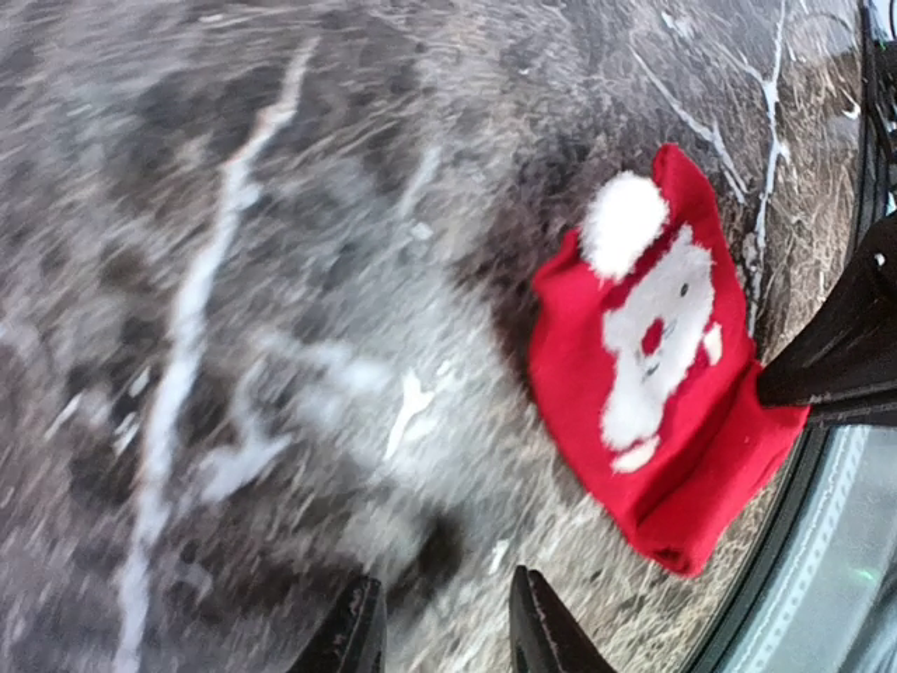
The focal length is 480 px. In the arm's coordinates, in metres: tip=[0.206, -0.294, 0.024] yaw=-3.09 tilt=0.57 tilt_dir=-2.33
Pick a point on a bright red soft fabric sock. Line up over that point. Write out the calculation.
Bright red soft fabric sock: pixel (646, 368)
Spot straight below the gripper: (422, 563)
Offset right in the image: about 0.059 m
Offset up in the image: about 0.043 m
Image right, in the arm's axes = (cos(yaw), sin(yaw)) = (cos(-3.09), sin(-3.09)) = (-0.999, -0.052)
Image up, in the arm's axes = (-sin(yaw), cos(yaw)) = (0.052, -0.999)
Move = offset right * image right + offset up * image up = 0.059 * (-0.999, -0.052) + 0.043 * (0.052, -0.999) = (-0.057, -0.046) m
Target = tip + move = (0.206, -0.294) + (-0.057, -0.046) = (0.149, -0.340) m
Distance to move = sqrt((-0.057)^2 + (-0.046)^2) = 0.073 m
Already lined up (within 0.02 m)? 0.073 >= 0.02, so no
